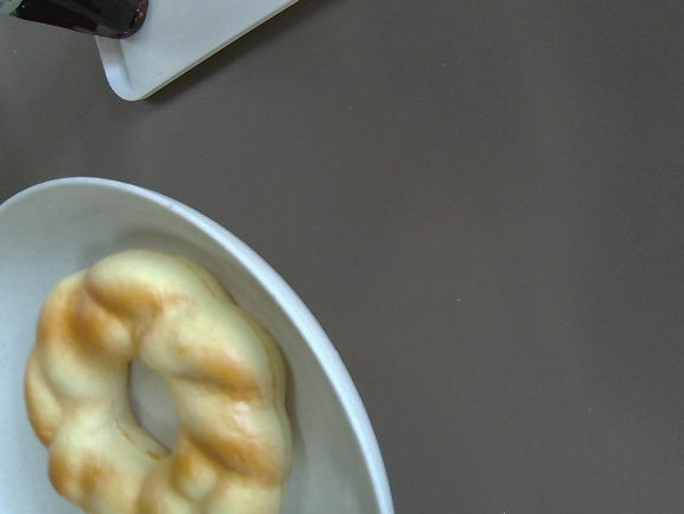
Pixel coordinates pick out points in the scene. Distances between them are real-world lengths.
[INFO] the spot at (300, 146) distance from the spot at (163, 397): 9.4 inches
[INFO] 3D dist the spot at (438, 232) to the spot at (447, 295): 1.6 inches
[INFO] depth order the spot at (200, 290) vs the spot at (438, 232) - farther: the spot at (438, 232)
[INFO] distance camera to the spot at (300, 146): 15.3 inches
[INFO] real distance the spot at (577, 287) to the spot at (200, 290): 8.8 inches
